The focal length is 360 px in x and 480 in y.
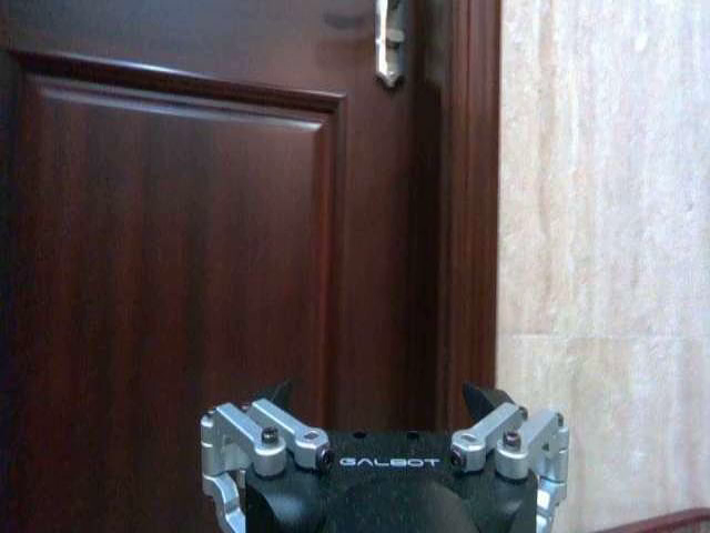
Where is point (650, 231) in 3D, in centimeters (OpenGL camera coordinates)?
(44.8, 4.5, -54.7)

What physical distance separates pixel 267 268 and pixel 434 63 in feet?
1.081

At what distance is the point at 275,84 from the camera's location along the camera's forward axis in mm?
538

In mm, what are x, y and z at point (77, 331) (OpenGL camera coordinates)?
(-375, -61, -488)

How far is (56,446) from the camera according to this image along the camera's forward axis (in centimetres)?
48.5

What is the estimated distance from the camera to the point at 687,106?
56.5 cm

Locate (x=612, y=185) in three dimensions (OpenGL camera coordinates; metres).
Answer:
(0.381, 0.095, -0.535)

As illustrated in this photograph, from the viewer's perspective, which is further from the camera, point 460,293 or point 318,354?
point 318,354

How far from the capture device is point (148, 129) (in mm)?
504

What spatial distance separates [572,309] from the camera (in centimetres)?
51.8

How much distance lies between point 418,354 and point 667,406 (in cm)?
38.9

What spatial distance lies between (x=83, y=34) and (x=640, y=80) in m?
0.801

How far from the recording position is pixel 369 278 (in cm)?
56.0

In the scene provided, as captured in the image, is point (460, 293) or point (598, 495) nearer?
point (460, 293)

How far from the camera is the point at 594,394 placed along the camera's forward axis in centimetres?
52.3

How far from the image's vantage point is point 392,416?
1.831 feet

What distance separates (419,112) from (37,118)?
1.706ft

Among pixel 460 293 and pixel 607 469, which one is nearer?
pixel 460 293

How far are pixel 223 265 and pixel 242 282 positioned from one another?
32 millimetres

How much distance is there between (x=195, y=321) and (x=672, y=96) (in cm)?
76.7

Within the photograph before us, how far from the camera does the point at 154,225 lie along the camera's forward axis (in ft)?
1.662
